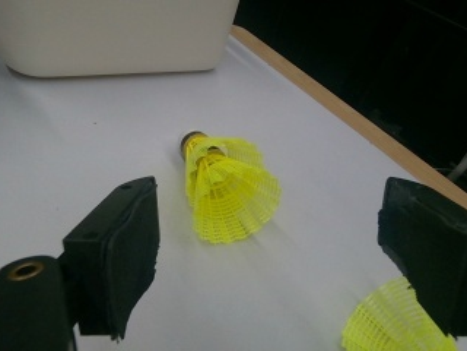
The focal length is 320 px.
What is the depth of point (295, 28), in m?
1.381
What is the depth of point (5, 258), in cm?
17.9
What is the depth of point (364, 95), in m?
1.443
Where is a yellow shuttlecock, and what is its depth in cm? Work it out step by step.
Pixel: (232, 187)
Edges: (227, 138), (238, 239)
Span in the image = √((238 - 227)² + (239 - 138)²) = 102 px
Physical span ≈ 7.4 cm
Depth = focal length · physical span / span in the image = 320 · 7.4 / 102 = 23.2 cm
